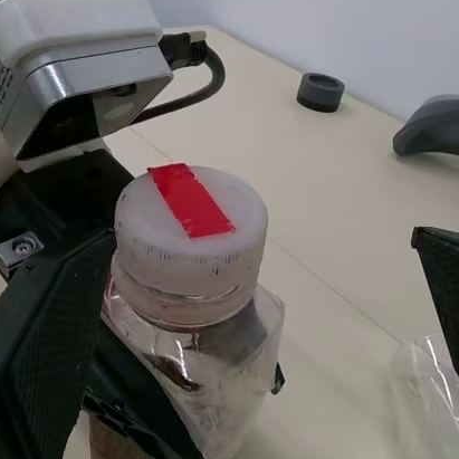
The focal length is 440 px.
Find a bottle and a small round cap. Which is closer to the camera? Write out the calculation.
Bottle: pixel (188, 306), depth ~ 10.5 cm
Small round cap: pixel (319, 89), depth ~ 63.7 cm
Depths: 10.5 < 63.7
Closer: bottle
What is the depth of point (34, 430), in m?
0.060
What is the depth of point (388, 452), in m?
0.251
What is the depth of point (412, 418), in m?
0.272
